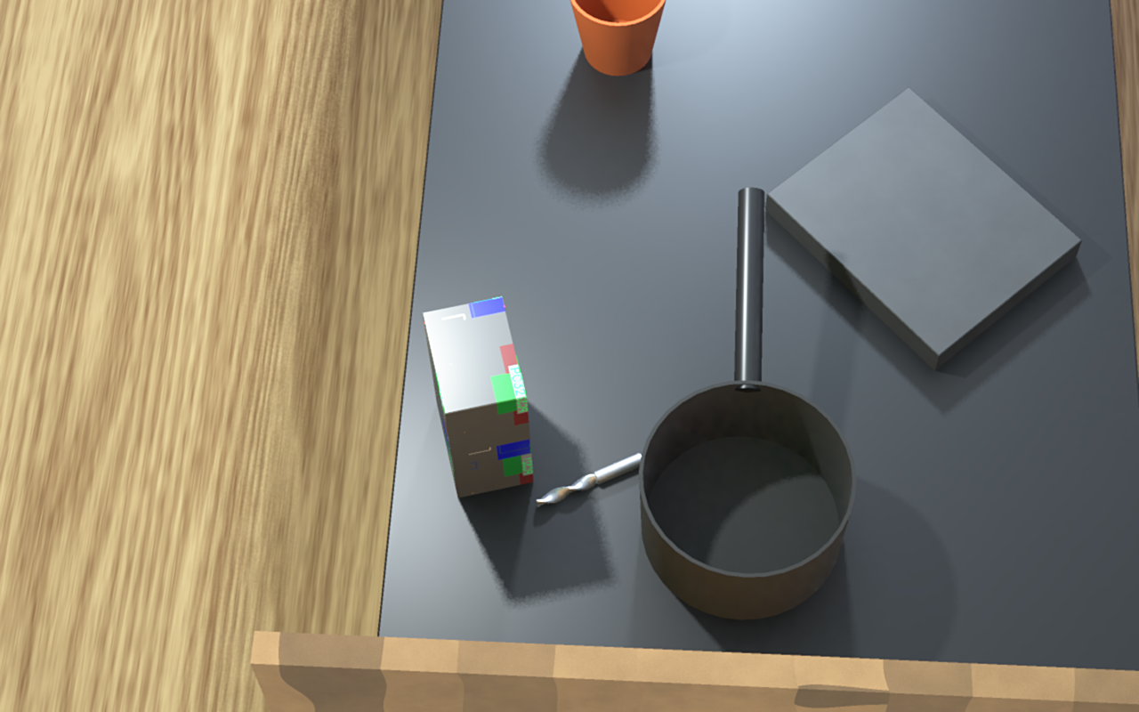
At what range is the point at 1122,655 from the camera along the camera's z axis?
69.24 inches

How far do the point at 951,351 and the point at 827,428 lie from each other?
6.74 inches

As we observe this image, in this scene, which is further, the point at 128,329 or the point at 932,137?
the point at 128,329

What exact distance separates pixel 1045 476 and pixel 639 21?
1.726 ft

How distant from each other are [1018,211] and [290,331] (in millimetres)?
1134

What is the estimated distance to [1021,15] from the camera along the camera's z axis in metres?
2.055

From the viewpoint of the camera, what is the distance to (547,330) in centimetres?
190.8

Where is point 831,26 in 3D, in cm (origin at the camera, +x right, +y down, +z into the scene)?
(24.3, -30.6, 205.4)

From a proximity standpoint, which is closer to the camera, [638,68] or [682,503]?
[682,503]

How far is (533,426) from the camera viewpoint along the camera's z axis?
73.41 inches

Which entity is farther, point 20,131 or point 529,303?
point 20,131

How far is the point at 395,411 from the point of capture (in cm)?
272.1

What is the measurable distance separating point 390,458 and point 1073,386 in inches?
41.19

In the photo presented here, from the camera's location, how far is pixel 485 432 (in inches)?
68.49

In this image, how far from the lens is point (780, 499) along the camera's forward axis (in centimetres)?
182.4

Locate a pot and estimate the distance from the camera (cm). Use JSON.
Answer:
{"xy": [746, 474], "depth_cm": 183.5}

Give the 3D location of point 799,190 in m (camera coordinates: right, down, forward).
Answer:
(0.201, -0.145, 1.937)

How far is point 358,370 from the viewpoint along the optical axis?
274.9 cm
